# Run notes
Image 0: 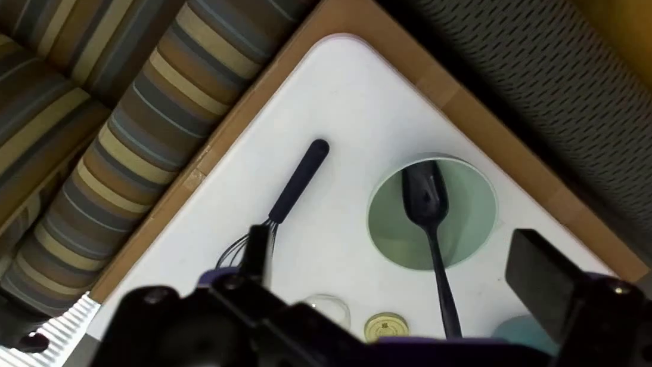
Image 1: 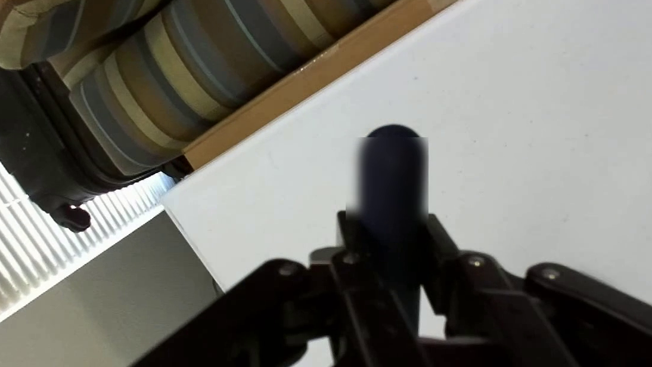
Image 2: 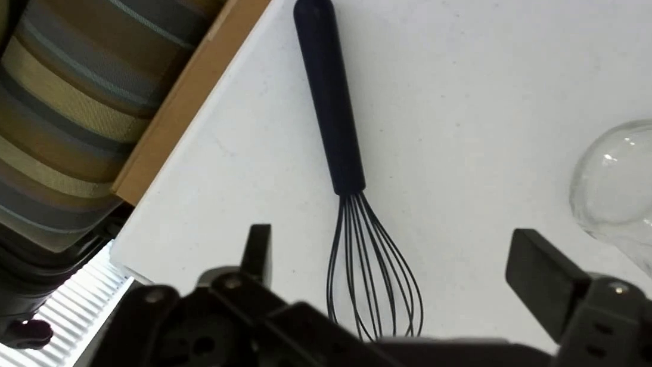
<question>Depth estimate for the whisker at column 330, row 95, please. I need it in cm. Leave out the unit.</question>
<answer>26.6</answer>
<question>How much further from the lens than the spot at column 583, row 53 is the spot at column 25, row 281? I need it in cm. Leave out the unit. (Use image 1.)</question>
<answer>40.0</answer>
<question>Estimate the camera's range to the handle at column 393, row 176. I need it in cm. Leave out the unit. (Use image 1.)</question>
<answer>15.4</answer>
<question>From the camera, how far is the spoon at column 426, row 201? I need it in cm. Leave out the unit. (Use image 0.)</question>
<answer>52.6</answer>
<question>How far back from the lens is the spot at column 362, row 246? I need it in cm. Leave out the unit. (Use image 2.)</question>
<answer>32.3</answer>
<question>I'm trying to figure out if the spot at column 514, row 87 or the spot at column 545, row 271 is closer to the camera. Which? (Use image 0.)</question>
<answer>spot at column 545, row 271</answer>
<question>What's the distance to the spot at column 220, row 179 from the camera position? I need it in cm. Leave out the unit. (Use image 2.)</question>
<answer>30.5</answer>
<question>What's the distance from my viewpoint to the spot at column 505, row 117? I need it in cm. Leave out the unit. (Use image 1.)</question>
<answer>33.3</answer>
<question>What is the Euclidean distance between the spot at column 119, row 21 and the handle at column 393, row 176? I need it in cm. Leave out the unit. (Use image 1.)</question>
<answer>38.2</answer>
